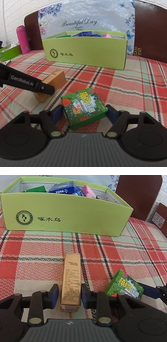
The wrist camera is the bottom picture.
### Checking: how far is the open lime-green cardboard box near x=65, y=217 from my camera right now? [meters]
0.222

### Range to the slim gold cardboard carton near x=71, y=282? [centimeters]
14.1

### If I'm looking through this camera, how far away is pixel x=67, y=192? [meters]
0.214

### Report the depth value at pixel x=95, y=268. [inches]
8.3

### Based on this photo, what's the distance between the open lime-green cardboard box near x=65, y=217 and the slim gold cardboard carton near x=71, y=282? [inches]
5.4

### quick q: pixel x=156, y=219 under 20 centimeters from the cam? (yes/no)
No

